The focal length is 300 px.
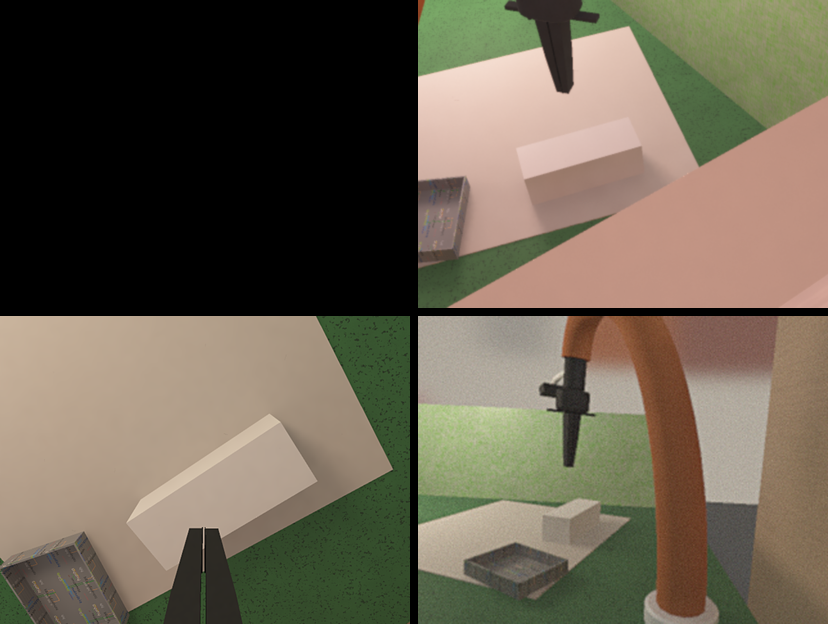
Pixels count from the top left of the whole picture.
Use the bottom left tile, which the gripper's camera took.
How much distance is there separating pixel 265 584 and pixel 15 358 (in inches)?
13.92

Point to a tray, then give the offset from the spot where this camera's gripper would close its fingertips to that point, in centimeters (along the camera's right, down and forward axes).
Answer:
(64, 584), offset (-16.7, 9.5, 18.3)

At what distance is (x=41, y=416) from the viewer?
303 millimetres

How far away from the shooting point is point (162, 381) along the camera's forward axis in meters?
0.288

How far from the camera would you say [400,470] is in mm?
307

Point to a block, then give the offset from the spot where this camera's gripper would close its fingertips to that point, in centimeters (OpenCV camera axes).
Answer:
[222, 490], offset (1.6, -2.4, 8.5)

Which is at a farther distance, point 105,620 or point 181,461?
point 105,620

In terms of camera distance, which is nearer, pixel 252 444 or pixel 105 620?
pixel 252 444

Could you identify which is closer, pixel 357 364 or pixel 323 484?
pixel 357 364

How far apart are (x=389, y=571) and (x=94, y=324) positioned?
403mm

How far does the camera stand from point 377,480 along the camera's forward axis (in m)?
0.311

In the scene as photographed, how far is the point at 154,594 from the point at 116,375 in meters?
0.252

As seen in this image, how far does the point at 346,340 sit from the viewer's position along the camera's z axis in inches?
10.72

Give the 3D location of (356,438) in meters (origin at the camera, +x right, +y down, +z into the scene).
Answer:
(0.149, -0.031, 0.297)

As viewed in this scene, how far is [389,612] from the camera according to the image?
0.359 metres

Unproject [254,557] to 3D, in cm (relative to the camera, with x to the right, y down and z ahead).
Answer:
(5.7, 9.9, 34.4)

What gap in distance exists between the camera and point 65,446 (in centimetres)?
31.1

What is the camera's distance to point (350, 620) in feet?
1.198

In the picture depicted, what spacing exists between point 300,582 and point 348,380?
0.226m
